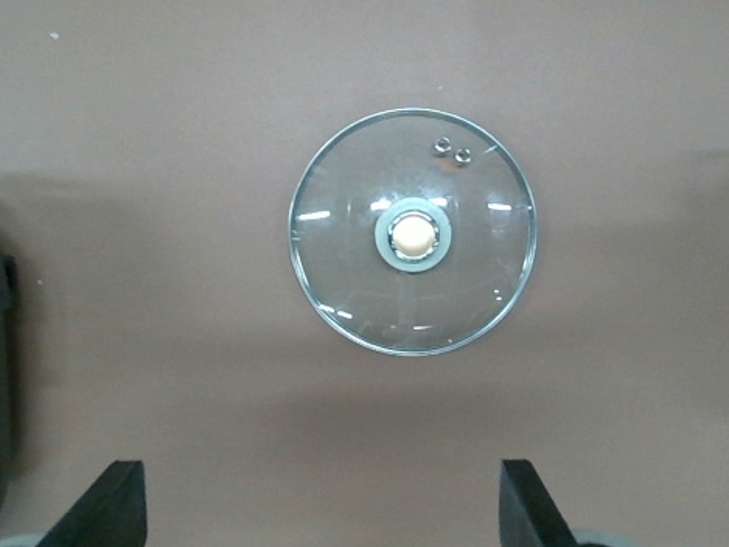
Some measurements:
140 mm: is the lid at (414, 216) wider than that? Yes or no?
Yes
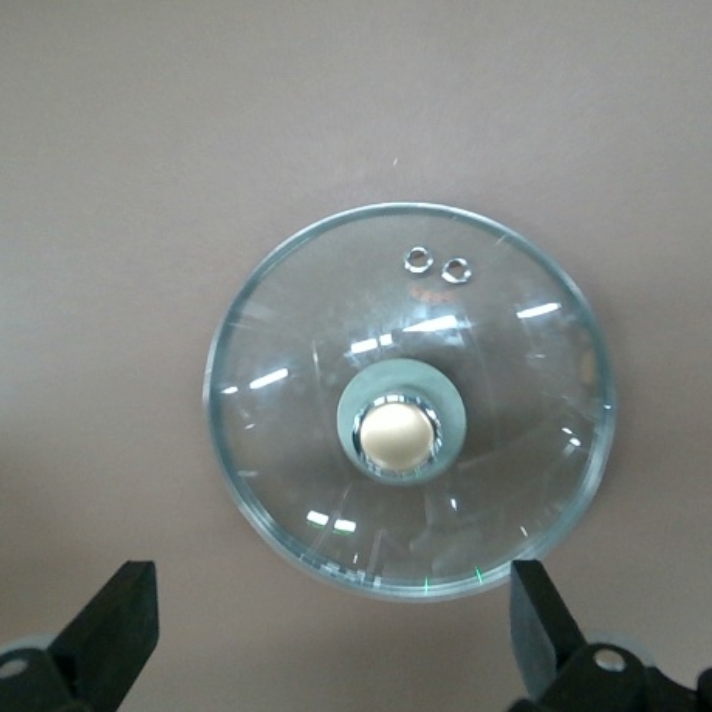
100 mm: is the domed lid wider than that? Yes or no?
Yes
